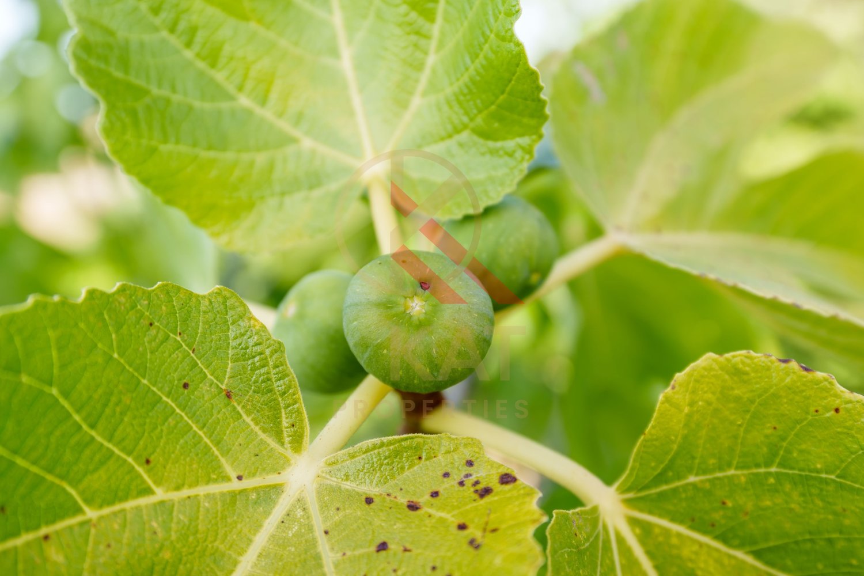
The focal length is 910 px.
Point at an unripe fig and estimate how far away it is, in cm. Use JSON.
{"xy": [417, 321], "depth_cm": 20.9}
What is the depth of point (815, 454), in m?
0.216
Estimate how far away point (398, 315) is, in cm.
20.9
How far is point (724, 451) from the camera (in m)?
0.224
